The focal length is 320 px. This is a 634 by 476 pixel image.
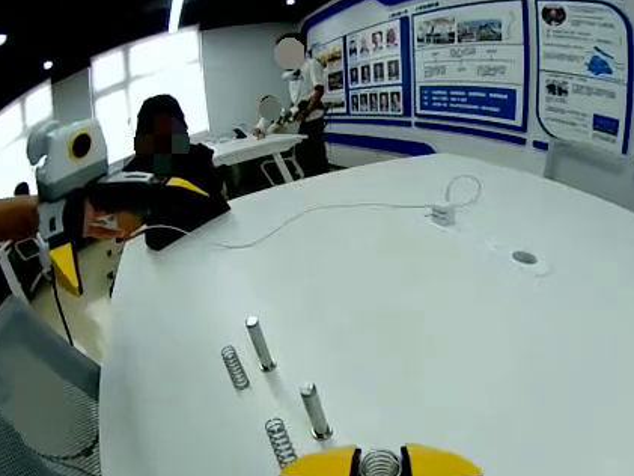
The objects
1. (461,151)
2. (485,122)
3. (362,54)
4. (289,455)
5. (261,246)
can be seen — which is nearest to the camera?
(289,455)

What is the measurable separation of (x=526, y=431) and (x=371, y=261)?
12.18 inches

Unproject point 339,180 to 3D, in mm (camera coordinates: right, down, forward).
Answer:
(60, -166, 893)

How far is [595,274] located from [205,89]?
4.828 m

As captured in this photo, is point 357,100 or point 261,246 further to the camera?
point 357,100

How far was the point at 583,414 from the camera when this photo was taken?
0.527ft

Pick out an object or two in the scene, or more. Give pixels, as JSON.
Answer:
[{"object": "grey chair", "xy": [24, 437]}]

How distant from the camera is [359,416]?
0.725 feet

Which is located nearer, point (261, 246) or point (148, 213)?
point (148, 213)

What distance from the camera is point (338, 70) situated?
3.695 meters

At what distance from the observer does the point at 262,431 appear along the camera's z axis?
0.222 metres

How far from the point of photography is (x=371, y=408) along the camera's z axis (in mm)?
226

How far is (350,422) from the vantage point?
21.8 centimetres

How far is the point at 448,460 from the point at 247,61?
5086 millimetres

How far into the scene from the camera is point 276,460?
195 mm

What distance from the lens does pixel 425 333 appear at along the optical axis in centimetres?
29.5

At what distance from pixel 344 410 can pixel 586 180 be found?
1.002 metres

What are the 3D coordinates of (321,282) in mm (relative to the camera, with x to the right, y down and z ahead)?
(6, 58, 416)
